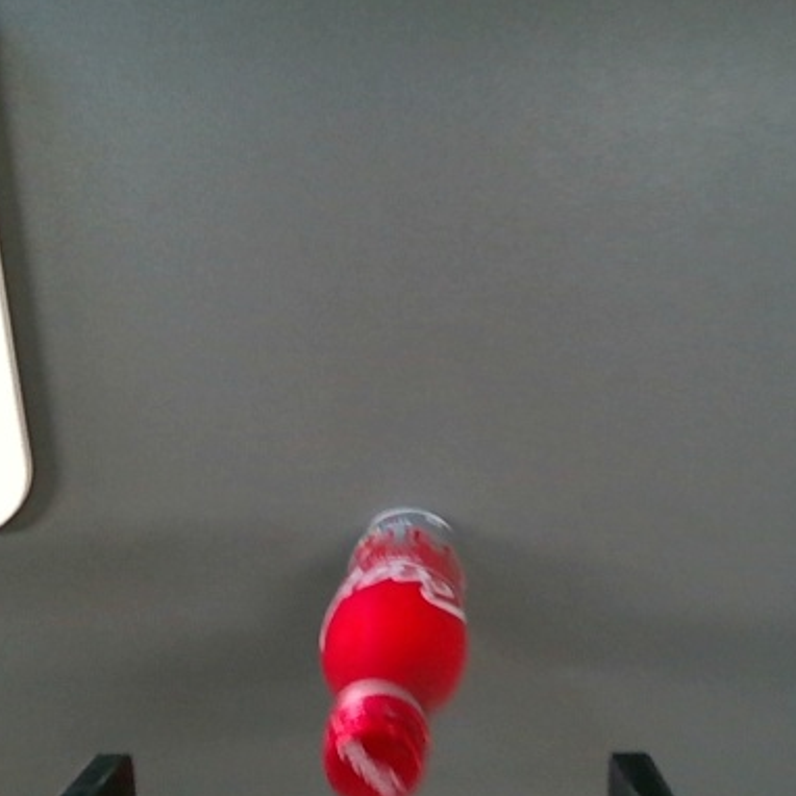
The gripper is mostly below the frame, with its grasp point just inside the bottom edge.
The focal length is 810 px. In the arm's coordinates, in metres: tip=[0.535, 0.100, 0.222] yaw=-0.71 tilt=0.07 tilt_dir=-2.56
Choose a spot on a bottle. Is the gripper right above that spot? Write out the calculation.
Bottle: pixel (392, 632)
Going straight down, the gripper lands at: (393, 578)
Error right in the picture: about 0.001 m
Error up in the picture: about -0.009 m
Picture right, in the arm's axes = (cos(yaw), sin(yaw)) = (cos(-0.71), sin(-0.71)) = (0.758, -0.652)
Picture up, in the arm's axes = (-sin(yaw), cos(yaw)) = (0.652, 0.758)
Move = error right * picture right + error up * picture up = 0.001 * (0.758, -0.652) + (-0.009) * (0.652, 0.758) = (-0.005, -0.007) m
New position = tip + move = (0.535, 0.100) + (-0.005, -0.007) = (0.530, 0.093) m
Length of the move = sqrt((-0.005)^2 + (-0.007)^2) = 0.009 m
Lined up (within 0.02 m)? 0.009 < 0.02, so yes
